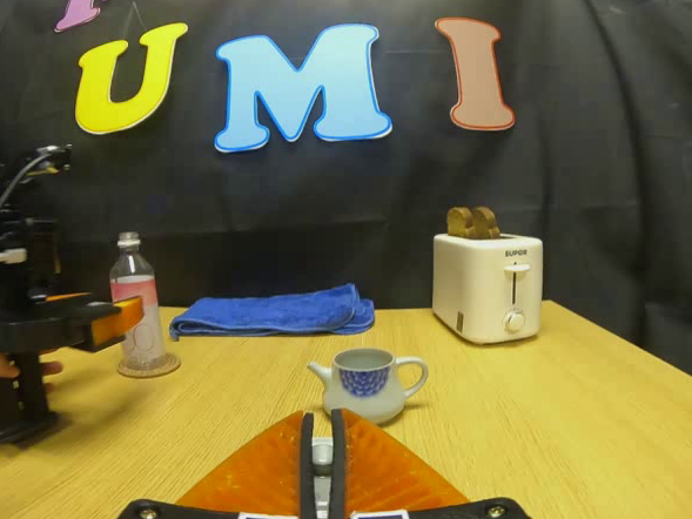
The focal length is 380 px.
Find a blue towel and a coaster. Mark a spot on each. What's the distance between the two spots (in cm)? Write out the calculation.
Blue towel: at (329, 310), depth ≈ 61.7 cm
Coaster: at (167, 366), depth ≈ 44.9 cm
Difference across the image ≈ 22.7 cm
Depth difference = 61.7 − 44.9 = 16.8 cm
Total distance = √(difference across the image² + depth difference²) = √(22.7² + 16.8²) = 28.2 cm
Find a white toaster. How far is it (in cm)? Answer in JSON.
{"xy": [485, 273], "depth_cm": 46.3}
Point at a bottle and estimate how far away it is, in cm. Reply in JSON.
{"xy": [130, 278], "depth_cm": 42.2}
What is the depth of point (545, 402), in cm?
30.0
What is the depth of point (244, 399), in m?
0.374
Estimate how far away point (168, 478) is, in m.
0.225
